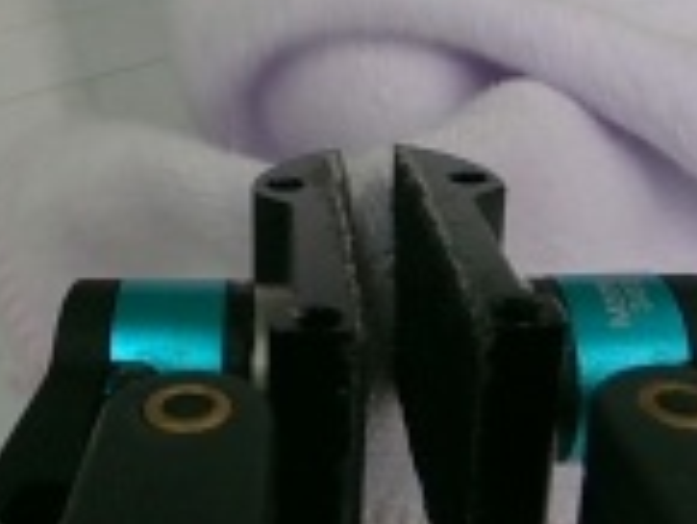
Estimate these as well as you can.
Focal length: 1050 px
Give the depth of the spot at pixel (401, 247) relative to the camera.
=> Approx. 0.106 m.
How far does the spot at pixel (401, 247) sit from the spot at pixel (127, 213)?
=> Approx. 0.045 m.
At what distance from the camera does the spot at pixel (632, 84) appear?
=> Approx. 0.159 m.
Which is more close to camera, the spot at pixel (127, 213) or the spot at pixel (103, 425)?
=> The spot at pixel (103, 425).
